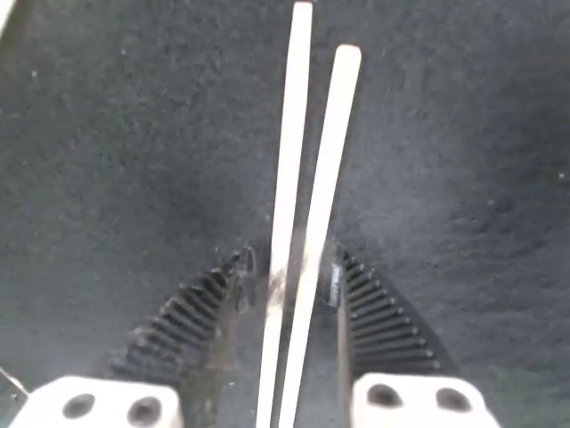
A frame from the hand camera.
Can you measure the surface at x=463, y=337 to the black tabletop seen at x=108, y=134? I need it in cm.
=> 13.9 centimetres
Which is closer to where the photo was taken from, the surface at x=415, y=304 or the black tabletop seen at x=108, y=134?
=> The black tabletop seen at x=108, y=134
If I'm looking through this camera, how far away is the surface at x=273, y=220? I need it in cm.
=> 12.9 centimetres
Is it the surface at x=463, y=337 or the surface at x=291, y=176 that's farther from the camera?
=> The surface at x=463, y=337
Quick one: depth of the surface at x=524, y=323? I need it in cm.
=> 14.3 centimetres
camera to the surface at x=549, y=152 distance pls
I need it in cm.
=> 11.3 centimetres
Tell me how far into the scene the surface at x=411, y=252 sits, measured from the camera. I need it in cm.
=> 13.2 centimetres
